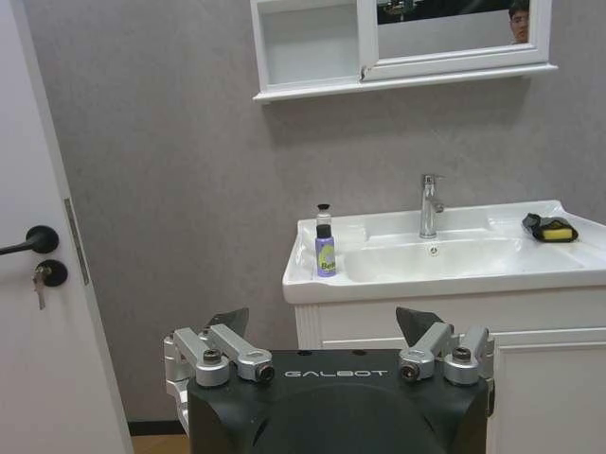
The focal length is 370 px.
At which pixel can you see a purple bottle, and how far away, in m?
(324, 255), 0.855 m

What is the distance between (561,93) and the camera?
105.1 cm

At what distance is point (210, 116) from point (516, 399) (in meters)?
1.085

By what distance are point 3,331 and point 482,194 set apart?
4.081 ft

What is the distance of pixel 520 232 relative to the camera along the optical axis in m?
1.065

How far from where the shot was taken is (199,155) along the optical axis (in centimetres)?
115.8

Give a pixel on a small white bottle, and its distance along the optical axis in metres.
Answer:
(324, 215), 0.958 metres

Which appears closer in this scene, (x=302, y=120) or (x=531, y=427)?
(x=531, y=427)

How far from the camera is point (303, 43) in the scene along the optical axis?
106.8 centimetres

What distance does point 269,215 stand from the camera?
1.192 m

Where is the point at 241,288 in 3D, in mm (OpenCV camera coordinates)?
(-215, 191, 1265)

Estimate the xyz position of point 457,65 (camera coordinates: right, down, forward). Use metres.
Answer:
(0.392, -0.431, 0.948)

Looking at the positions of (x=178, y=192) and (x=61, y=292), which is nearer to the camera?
(x=61, y=292)

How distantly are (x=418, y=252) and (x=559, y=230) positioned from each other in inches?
13.90

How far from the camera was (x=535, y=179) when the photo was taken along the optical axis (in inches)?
44.00

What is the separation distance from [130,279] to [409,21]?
117.1 cm

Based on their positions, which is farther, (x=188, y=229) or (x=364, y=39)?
(x=188, y=229)

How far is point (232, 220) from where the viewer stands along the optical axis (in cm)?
120.4

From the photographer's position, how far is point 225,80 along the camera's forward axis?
43.26 inches
